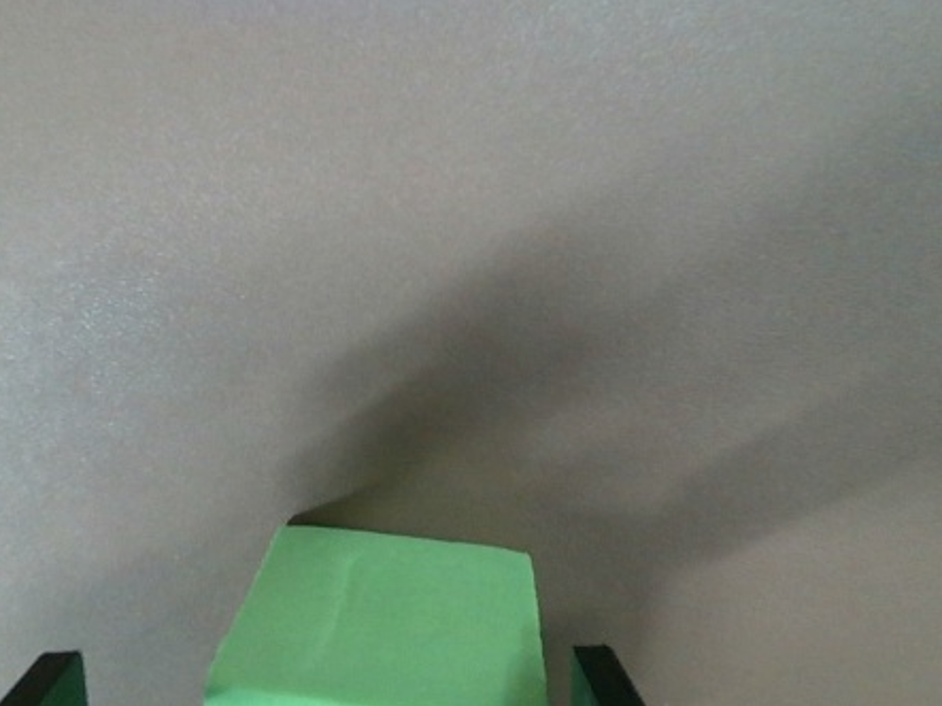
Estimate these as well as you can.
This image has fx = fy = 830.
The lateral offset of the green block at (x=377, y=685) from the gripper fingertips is 0.009m to the right.
